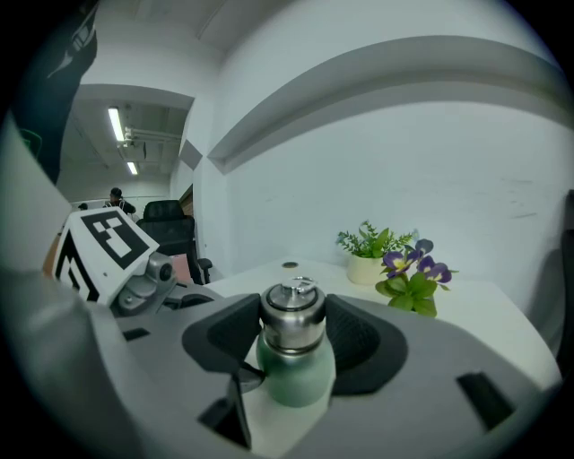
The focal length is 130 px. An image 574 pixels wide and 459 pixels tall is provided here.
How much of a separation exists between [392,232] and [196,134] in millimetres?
1402

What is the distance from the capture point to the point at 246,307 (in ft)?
0.25

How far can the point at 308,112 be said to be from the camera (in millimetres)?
500

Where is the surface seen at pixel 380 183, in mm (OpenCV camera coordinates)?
(288, -148, 381)

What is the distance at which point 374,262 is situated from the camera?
32.0cm

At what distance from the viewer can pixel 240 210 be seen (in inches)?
35.94

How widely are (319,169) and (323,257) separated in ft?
1.18

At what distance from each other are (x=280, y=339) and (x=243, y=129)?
0.92 metres

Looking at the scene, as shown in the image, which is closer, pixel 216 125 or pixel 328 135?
pixel 328 135

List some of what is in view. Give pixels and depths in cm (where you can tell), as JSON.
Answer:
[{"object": "steel lid", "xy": [292, 306], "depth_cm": 8.5}, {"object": "pale green travel cup", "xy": [296, 381]}]

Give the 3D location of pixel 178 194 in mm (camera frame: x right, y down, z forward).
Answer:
(-2358, -710, 2312)

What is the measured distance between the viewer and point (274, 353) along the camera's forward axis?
85 millimetres

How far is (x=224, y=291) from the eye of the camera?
1.080 ft

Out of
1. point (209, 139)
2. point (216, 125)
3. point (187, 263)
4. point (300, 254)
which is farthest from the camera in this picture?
point (187, 263)

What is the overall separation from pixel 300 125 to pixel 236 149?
0.59 metres

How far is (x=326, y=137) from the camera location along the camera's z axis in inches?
18.62

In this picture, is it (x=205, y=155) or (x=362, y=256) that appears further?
(x=205, y=155)

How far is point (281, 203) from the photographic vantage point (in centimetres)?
66.3
